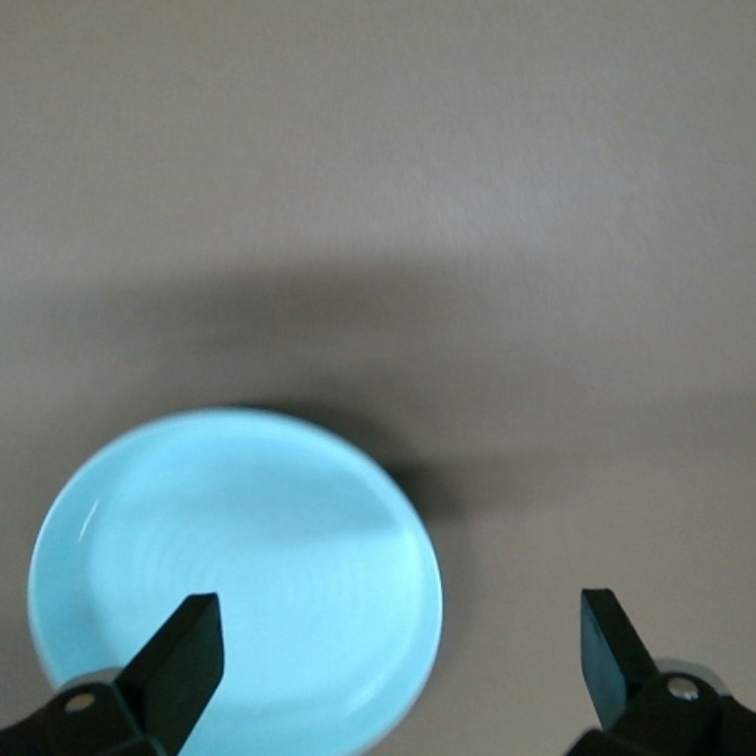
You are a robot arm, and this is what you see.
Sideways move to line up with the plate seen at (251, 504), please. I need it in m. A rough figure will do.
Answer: 0.08 m left
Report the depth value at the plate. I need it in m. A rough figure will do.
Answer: Roughly 0.29 m
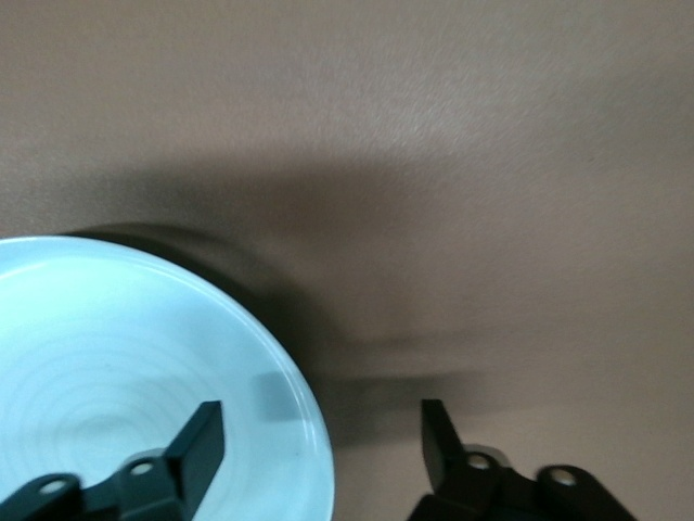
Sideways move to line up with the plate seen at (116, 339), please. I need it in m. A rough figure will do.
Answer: 0.08 m left
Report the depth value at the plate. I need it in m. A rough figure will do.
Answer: Roughly 0.16 m
